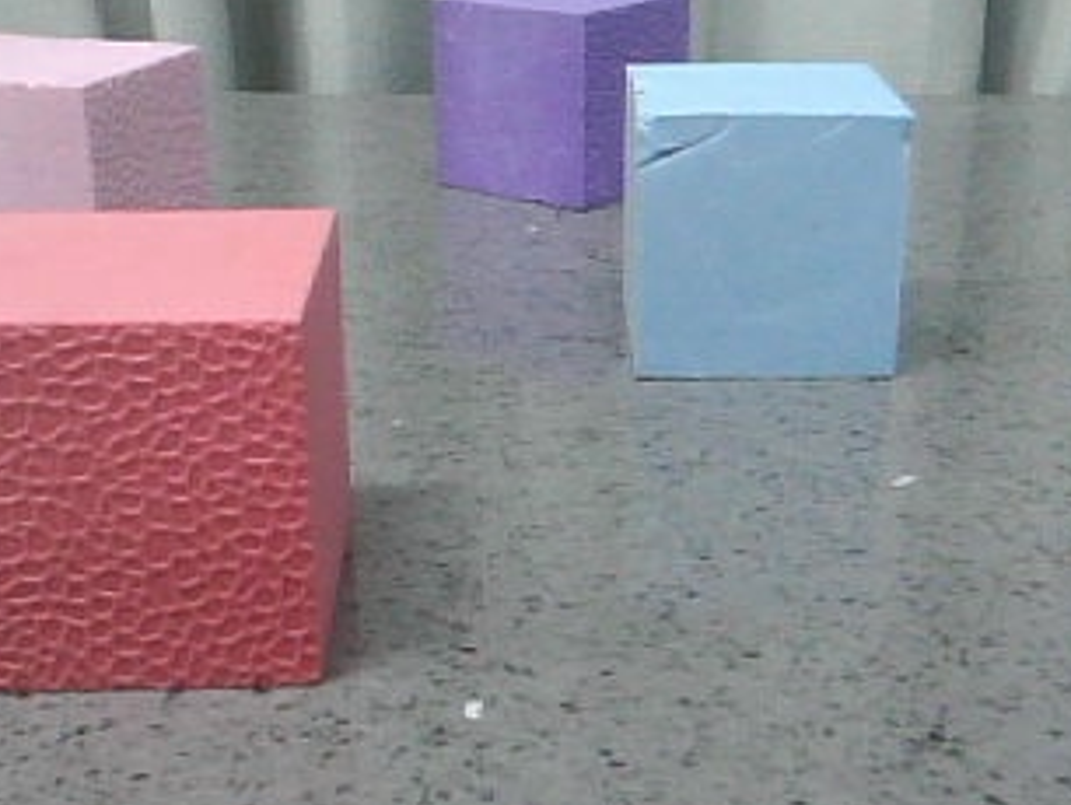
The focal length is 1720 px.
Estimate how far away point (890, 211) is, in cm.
37.5
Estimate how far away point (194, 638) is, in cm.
26.1
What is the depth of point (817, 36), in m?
0.70
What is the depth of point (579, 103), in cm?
51.8
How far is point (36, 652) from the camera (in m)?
0.26
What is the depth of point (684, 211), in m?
0.38
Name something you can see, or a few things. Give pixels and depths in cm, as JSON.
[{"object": "red textured foam cube", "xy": [113, 439], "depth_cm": 24.9}, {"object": "dark purple foam cube", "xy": [526, 78], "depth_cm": 52.3}]
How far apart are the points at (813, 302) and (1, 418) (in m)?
0.20
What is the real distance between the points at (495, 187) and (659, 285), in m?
0.17
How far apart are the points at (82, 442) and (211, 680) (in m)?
0.04
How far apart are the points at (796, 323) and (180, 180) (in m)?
0.17
